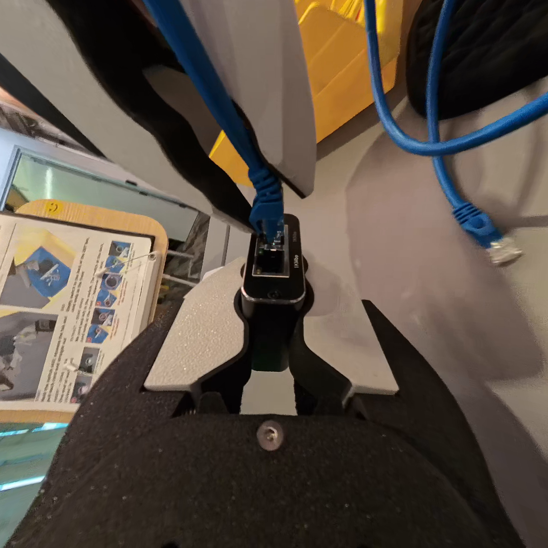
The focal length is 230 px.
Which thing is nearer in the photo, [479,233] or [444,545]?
[444,545]

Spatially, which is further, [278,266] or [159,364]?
[278,266]

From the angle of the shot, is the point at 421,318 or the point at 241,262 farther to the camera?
the point at 421,318

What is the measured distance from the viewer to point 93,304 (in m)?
0.371

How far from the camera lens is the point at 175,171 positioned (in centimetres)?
7.5

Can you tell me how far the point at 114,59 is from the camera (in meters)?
0.063

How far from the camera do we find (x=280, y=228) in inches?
3.56

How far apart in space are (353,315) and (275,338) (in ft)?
0.102

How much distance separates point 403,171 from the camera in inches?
7.34

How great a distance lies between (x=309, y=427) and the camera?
0.051 meters

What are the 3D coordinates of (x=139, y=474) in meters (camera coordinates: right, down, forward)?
(-0.025, 0.038, 0.043)

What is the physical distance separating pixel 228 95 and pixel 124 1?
48mm

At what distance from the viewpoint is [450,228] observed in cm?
15.0

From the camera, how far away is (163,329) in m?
0.079

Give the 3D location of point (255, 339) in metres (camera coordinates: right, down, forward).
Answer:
(-0.007, 0.026, 0.091)

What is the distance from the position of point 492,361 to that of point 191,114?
0.191 m

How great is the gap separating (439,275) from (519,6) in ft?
0.498

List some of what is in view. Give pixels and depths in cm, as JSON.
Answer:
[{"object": "black switch", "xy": [274, 284], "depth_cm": 8.0}, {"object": "printed instruction sheet", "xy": [74, 296], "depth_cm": 36.7}, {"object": "yellow bin", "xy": [350, 74], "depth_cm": 19.4}]
